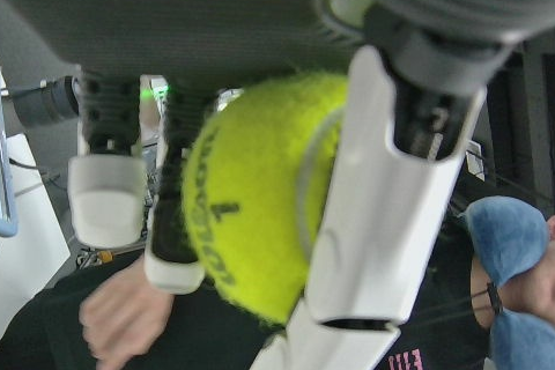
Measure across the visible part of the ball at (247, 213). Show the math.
True size ~ 4.6 cm
Edge pixels: (229, 300), (277, 78)
Size in the image = sqrt((277 - 229)**2 + (300 - 78)**2) = 227 px
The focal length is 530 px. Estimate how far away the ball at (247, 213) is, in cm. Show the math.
Distance = focal length * true size / size in the image = 530 * 4.6 / 227 = 10.7 cm
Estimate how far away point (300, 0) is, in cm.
7.9
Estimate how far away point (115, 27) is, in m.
0.090
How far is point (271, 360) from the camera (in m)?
0.118
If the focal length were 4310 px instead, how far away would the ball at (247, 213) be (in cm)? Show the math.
Distance = focal length * true size / size in the image = 4310 * 4.6 / 227 = 87.3 cm
